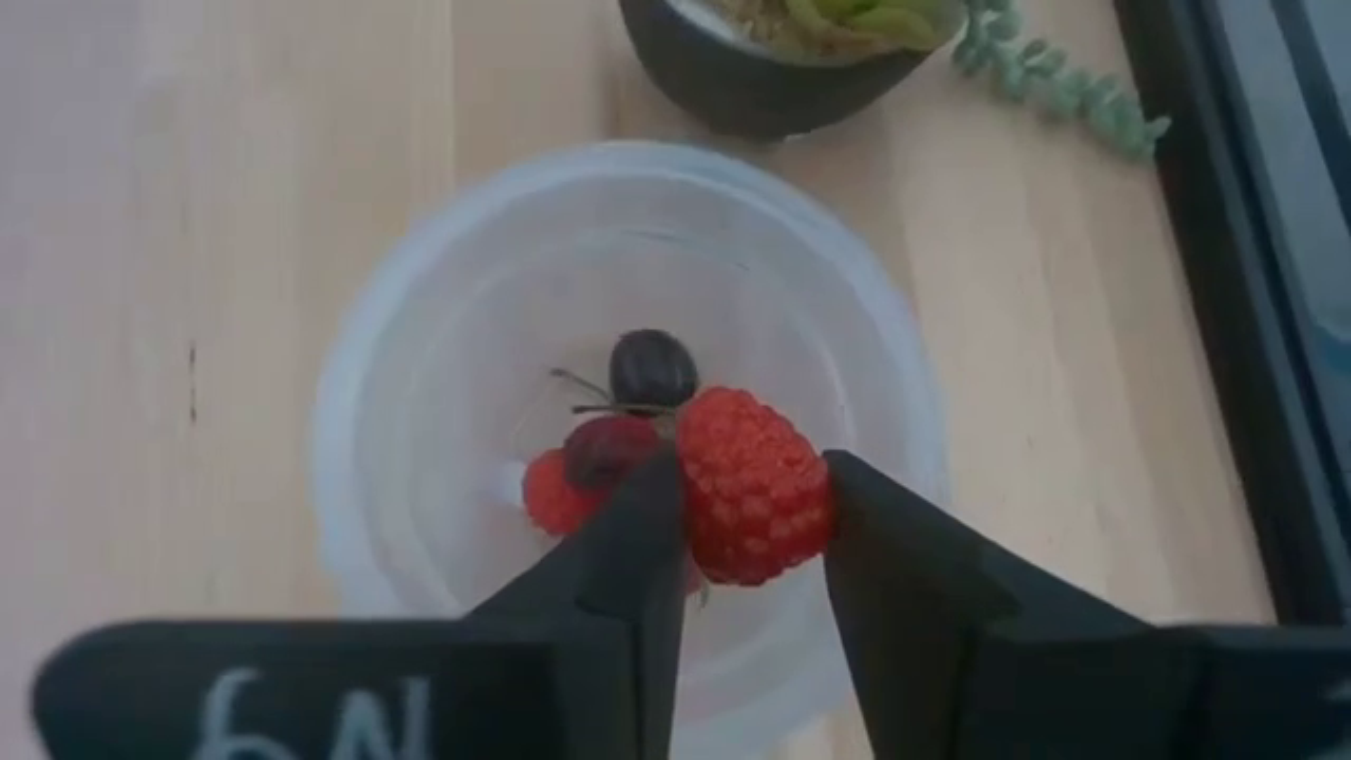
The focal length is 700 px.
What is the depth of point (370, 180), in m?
0.204
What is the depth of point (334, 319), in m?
0.194
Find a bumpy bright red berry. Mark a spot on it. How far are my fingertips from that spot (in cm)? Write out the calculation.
Where the fingertips would meet: pixel (740, 500), depth ≈ 10.9 cm
Bumpy bright red berry: pixel (752, 484), depth ≈ 9.3 cm
Forward = object depth - fingertip depth = 9.3 - 10.9 = -1.6 cm
Right of the fingertips ≈ 0.0 cm
Down from the fingertips ≈ -0.5 cm
Distance = √(forward² + right² + down²) = √((-1.6)² + 0.0² + (-0.5)²) = 1.7 cm
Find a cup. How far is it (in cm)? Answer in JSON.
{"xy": [423, 362], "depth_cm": 13.0}
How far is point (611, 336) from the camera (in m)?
0.187
